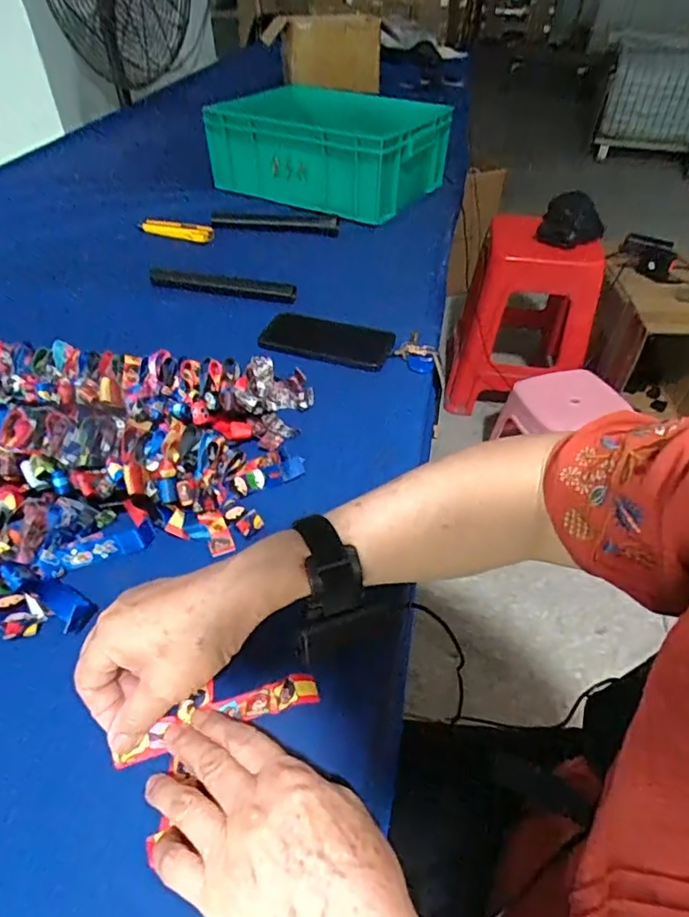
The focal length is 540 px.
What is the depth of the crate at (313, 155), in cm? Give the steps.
Endpoints: (205, 134), (445, 166)
Actual size ≈ 47.0 cm
Size in the image = √((445 − 205)² + (166 − 134)²) = 242 px
Distance = focal length × actual size ÷ size in the image = 540 × 47.0 ÷ 242 = 104.9 cm
